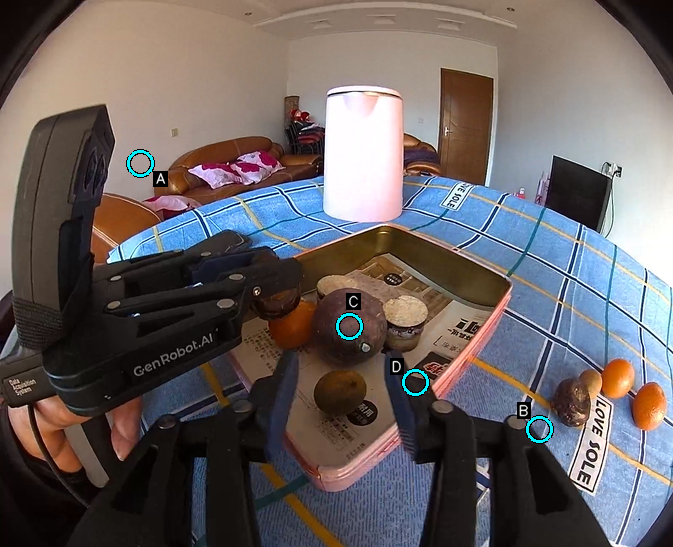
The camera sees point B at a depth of 11.5 centimetres.
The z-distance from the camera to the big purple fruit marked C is 15.0 centimetres.
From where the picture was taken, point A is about 171.7 centimetres away.
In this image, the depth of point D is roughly 9.1 centimetres.
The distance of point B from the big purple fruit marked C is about 15.2 centimetres.
